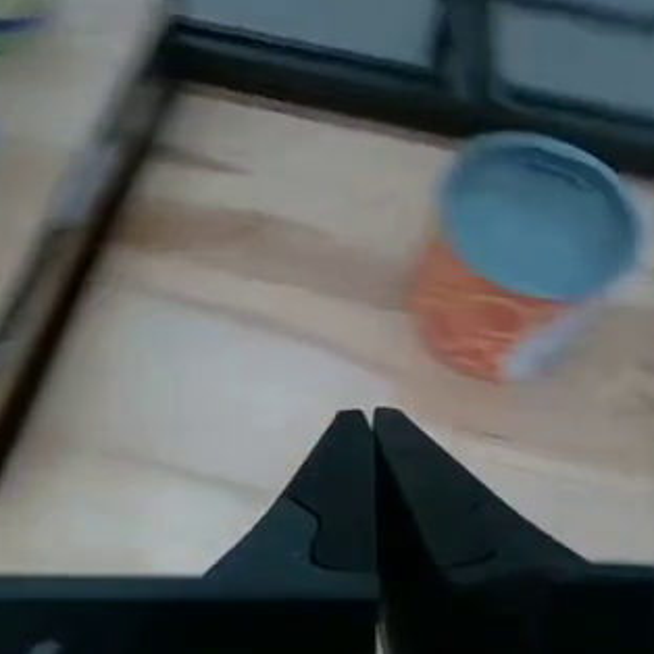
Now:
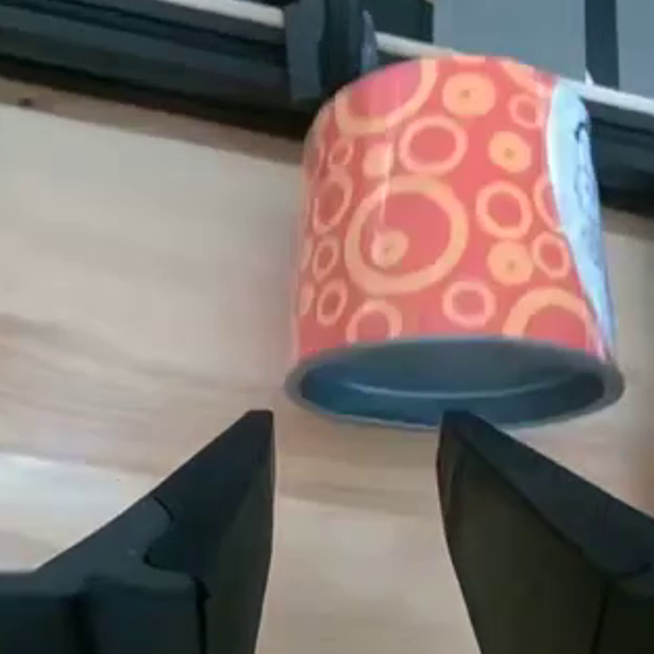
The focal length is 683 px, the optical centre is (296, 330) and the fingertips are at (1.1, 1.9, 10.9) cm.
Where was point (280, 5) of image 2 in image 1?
[445, 55]
